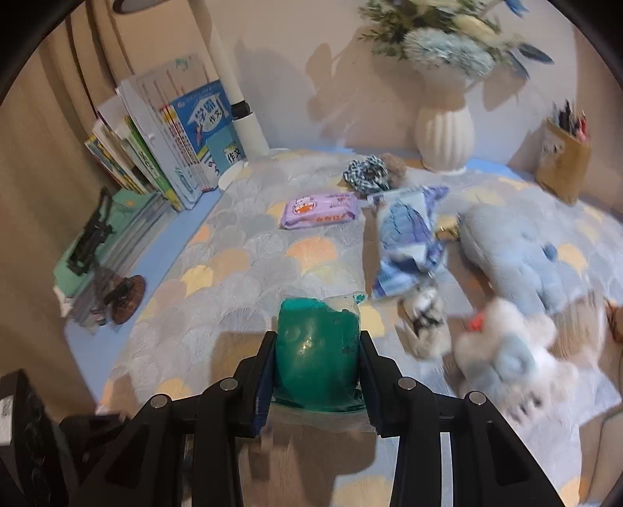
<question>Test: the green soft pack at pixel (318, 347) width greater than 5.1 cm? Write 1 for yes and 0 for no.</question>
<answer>0</answer>
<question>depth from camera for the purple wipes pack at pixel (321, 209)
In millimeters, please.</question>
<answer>260 mm.</answer>
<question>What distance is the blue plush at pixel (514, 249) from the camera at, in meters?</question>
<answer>I'd say 0.140 m.</answer>
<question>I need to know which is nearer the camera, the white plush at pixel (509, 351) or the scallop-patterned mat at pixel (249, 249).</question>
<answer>The white plush.</answer>
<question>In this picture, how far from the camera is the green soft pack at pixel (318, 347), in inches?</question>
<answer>It's about 3.6 in away.</answer>
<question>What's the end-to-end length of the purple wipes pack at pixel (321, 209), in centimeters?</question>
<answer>Looks like 9.3 cm.</answer>
